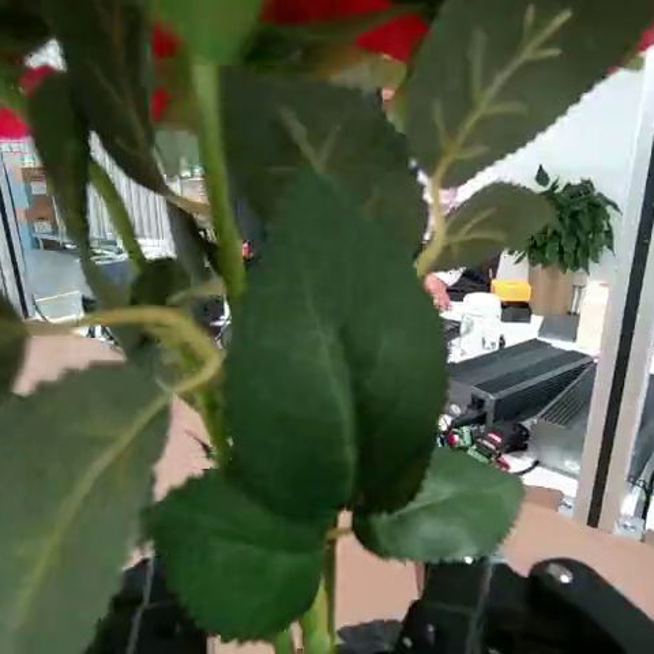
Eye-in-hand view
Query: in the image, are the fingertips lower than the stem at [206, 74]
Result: Yes
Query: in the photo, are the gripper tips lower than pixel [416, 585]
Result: No
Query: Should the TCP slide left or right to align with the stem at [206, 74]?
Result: Left
